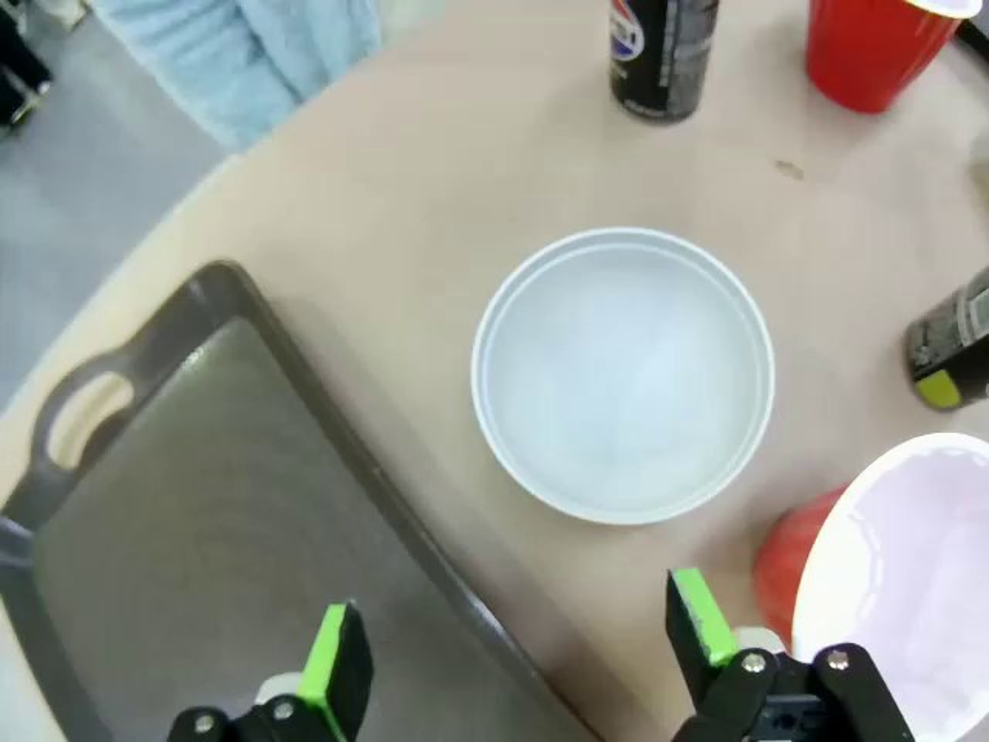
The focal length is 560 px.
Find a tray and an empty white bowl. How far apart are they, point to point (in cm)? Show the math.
Tray: pixel (187, 540), depth ≈ 25.7 cm
Empty white bowl: pixel (625, 373), depth ≈ 24.3 cm
Gap in the image plane ≈ 23.6 cm
Depth gap = 25.7 − 24.3 = 1.4 cm
Straight-line distance = √(gap in the image plane² + depth gap²) = √(23.6² + 1.4²) = 23.6 cm
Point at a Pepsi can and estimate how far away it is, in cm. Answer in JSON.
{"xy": [663, 56], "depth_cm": 22.1}
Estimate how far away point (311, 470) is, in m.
0.26
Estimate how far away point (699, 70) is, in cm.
23.7
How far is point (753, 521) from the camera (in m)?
0.22
